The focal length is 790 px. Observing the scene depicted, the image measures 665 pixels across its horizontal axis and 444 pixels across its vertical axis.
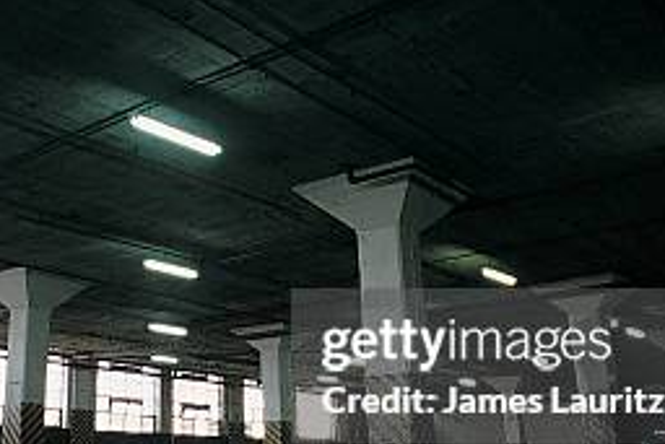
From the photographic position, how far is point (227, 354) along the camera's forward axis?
3448cm

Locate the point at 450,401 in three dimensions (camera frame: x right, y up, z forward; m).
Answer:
(5.08, -8.21, 39.09)

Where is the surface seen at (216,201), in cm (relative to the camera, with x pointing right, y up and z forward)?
(-231, 41, 1555)

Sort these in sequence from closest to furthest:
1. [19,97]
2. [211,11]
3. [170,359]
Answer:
[211,11] < [19,97] < [170,359]

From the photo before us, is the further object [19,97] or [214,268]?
[214,268]

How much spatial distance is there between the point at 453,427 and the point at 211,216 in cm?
2645

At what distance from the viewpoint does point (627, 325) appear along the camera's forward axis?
27312 mm

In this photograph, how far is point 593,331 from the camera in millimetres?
25221

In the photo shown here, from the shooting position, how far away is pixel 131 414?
38.4m

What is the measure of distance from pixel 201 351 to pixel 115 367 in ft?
19.6

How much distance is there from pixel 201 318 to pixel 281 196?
41.3 ft

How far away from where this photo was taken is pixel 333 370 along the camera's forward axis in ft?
118

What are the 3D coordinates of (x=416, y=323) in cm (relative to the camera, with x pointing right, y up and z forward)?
(135, -175, 1458)

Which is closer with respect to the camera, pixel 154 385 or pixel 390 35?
pixel 390 35

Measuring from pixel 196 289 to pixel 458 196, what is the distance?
957cm

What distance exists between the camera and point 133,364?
37.6 meters

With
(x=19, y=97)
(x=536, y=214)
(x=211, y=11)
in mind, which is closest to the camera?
(x=211, y=11)

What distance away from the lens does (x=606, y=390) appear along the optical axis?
25.0 m

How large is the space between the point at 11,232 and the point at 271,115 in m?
8.13

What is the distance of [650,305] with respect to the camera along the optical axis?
25.9 meters

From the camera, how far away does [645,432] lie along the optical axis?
24.1 m

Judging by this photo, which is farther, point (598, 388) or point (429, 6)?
point (598, 388)

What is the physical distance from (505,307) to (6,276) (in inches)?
580
